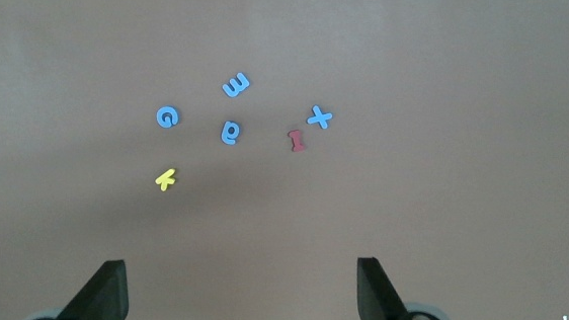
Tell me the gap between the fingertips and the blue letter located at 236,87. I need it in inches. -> 17.2
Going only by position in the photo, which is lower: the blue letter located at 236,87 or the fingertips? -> the fingertips
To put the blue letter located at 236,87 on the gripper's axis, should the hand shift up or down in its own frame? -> up
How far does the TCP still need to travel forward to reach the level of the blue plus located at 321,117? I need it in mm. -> 429
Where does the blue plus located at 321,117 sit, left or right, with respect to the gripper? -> right
